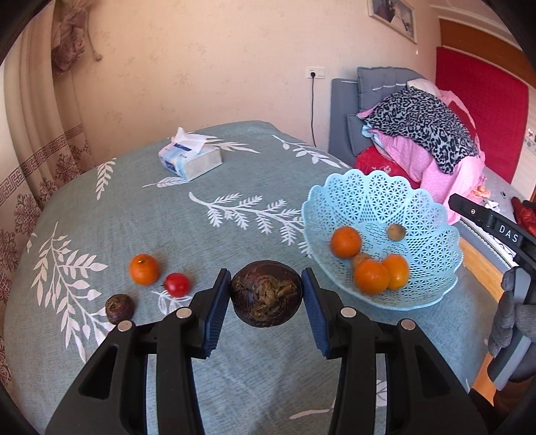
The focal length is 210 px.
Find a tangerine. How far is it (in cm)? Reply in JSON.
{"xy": [371, 275], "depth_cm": 17.6}
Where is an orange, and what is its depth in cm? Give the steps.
Position in the image: (345, 243)
Edges: (341, 258), (351, 227)
Apparent size = √((351 - 341)² + (258 - 227)²) = 33 px
Actual size ≈ 3.8 cm
Depth = focal length × actual size / apparent size = 210 × 3.8 / 33 = 24.2 cm
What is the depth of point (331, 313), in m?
0.077
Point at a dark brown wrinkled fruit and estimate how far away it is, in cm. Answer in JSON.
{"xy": [267, 292], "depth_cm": 10.1}
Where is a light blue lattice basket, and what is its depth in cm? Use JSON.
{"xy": [373, 201], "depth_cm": 28.7}
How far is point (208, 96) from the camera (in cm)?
100.0
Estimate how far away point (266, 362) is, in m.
0.156
